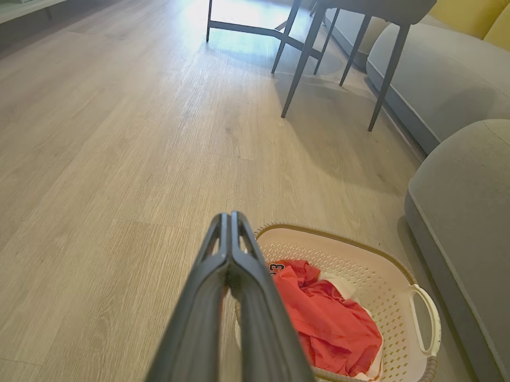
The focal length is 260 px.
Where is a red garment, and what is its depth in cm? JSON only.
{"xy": [335, 326], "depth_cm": 42.8}
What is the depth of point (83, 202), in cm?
65.7
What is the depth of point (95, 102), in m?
0.984
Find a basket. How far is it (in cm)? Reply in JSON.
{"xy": [344, 258], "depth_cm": 51.6}
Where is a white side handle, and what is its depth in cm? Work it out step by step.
Location: (431, 352)
Edge pixels: (420, 287), (434, 355)
Apparent size = √((434 - 420)² + (355 - 287)²) = 69 px
Physical size ≈ 10.0 cm
Distance = focal length · physical size / apparent size = 260 · 10.0 / 69 = 37.7 cm
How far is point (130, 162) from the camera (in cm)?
78.5
